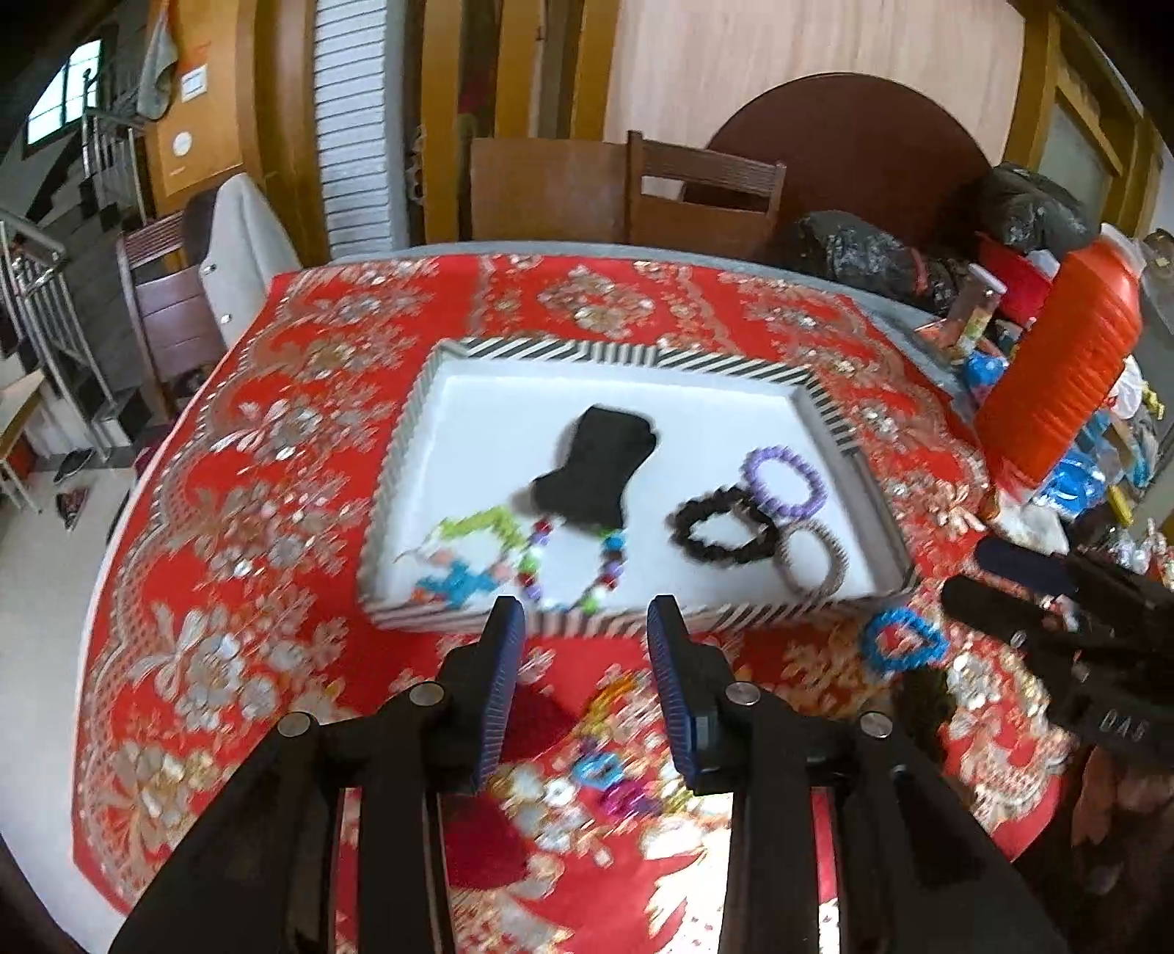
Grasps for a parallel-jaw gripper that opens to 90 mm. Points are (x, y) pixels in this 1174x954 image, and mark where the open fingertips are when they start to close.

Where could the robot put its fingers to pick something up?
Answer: [[552, 460], [643, 490]]

